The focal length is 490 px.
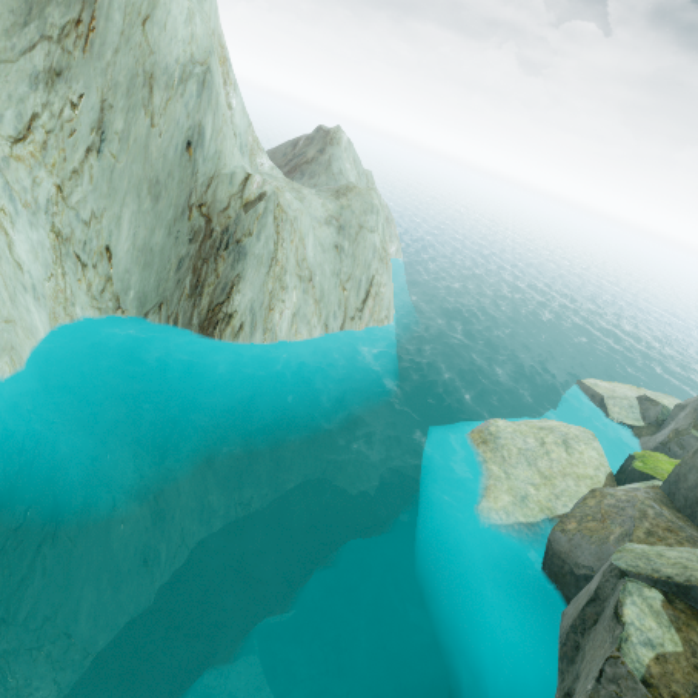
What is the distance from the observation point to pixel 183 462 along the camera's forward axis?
19.7 m

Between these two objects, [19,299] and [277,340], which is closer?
[19,299]

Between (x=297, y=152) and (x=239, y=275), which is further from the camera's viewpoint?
(x=297, y=152)

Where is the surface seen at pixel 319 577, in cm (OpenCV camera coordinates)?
(-93, 738, 1718)

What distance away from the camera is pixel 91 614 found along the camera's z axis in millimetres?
18252

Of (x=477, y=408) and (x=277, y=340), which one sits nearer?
(x=277, y=340)

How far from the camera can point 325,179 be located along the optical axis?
3307cm

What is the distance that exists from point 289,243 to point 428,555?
13178 millimetres

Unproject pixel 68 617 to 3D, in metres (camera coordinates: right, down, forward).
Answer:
(-9.22, 8.72, 17.82)

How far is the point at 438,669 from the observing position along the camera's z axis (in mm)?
15776

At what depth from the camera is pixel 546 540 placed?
1631 cm

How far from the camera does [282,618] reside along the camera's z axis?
51.3 ft

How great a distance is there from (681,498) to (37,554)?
66.8ft

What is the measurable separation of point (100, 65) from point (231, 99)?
7129mm

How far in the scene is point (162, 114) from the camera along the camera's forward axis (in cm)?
1808

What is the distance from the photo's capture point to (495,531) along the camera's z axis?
16014 millimetres

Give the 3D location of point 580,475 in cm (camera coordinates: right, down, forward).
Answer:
(894, 478, 1920)

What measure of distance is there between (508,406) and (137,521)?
3960cm

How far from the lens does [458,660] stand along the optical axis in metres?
15.0

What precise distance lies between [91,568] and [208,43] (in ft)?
63.3

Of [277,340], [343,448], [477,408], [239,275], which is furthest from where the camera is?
[477,408]

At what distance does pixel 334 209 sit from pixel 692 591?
20136 millimetres

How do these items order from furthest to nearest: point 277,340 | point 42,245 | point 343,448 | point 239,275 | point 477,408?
1. point 477,408
2. point 343,448
3. point 277,340
4. point 239,275
5. point 42,245
